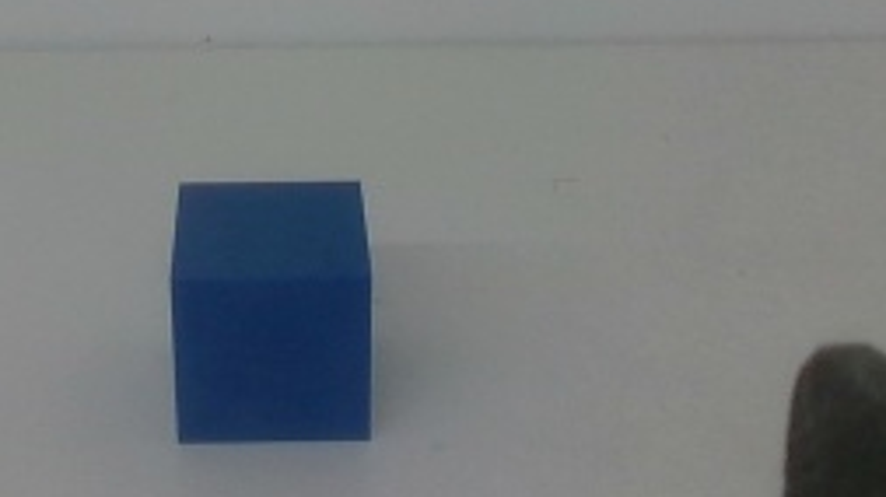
Query: Is the blue cube at (x=267, y=236) narrow enough relative to a 3 cm gripper opening?
Options: Yes | No
Result: No
Query: camera fixed. does the blue cube at (x=267, y=236) move left or right to get centred horizontally?
Options: left | right
Result: right
